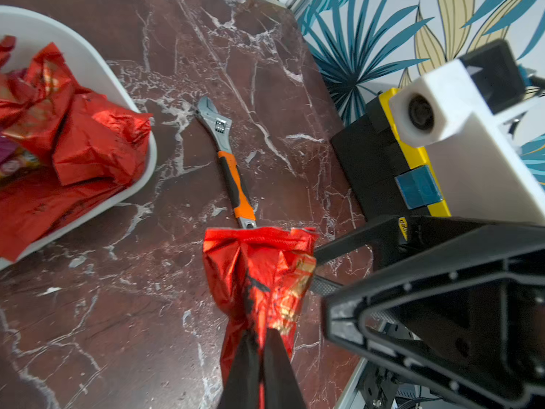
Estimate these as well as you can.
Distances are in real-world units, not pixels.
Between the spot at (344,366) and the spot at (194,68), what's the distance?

49.4 cm.

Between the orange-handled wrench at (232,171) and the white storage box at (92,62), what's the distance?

18.7 cm.

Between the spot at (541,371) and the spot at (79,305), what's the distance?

28.5 cm.

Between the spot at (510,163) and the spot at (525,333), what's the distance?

6.5 cm.

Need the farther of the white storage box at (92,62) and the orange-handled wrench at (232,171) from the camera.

The orange-handled wrench.

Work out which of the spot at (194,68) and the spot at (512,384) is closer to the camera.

The spot at (512,384).

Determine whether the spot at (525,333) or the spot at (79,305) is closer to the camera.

The spot at (525,333).

